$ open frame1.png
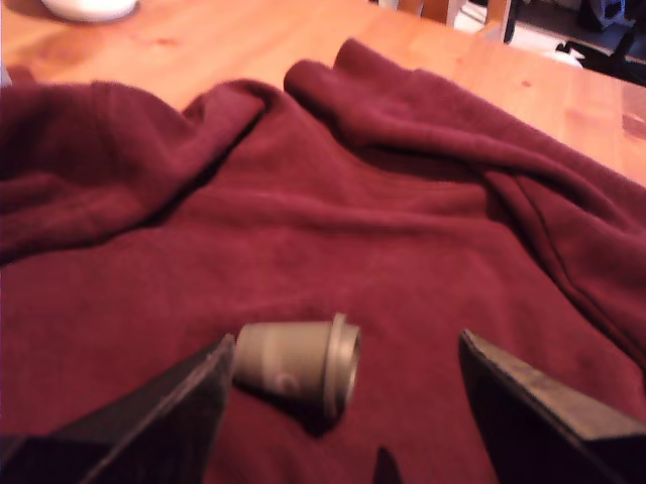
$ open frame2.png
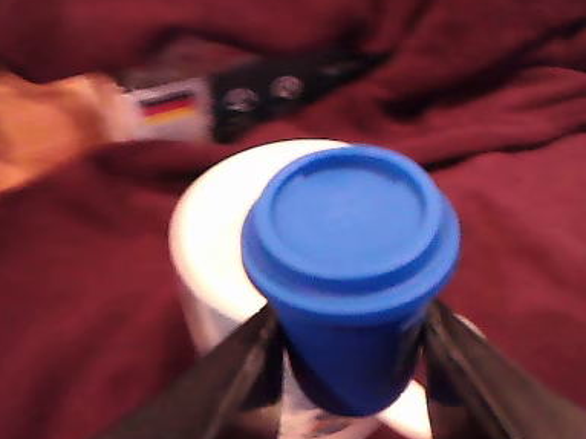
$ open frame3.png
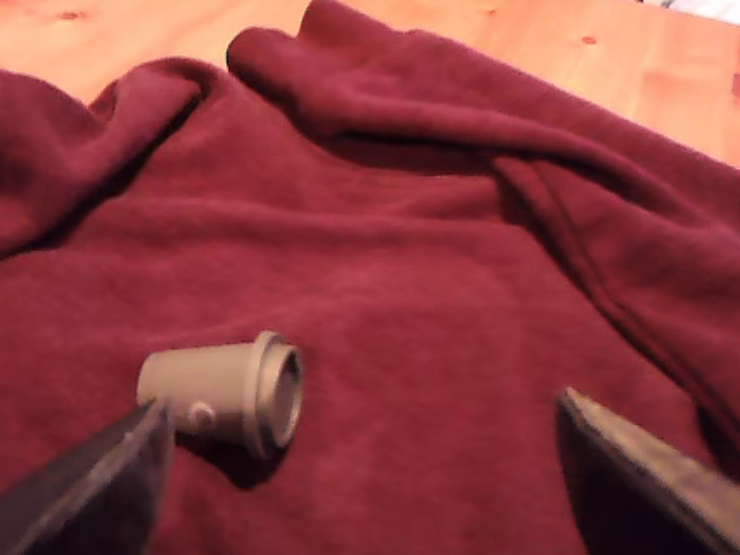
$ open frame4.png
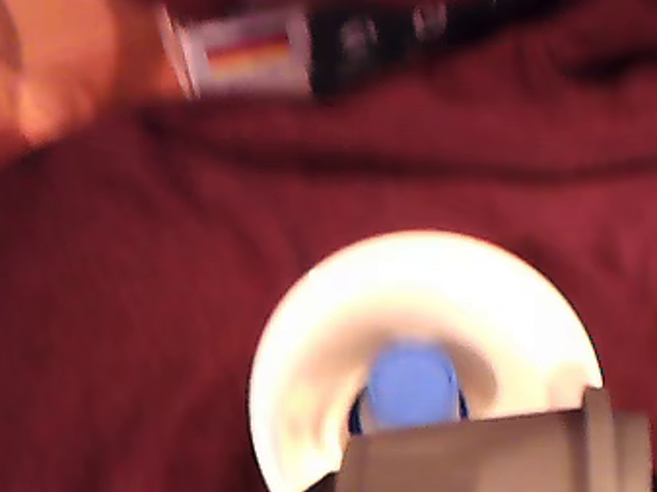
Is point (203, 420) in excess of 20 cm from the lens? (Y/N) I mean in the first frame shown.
N
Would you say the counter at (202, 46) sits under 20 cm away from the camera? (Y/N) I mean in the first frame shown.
N
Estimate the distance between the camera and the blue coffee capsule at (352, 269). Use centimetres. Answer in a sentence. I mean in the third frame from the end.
That's 10.2 cm.
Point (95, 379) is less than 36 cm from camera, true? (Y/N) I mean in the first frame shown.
Y
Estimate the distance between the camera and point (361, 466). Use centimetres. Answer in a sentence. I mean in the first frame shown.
It's 16.0 cm away.
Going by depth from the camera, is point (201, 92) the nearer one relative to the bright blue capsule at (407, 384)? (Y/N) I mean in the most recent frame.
N
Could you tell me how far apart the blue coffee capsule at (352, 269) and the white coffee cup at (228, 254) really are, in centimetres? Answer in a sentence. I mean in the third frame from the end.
I get 11.0 cm.
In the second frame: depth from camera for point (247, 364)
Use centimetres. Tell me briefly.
Maybe 10.3 cm.
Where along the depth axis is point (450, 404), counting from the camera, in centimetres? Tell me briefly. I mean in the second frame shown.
Approximately 10.1 cm.
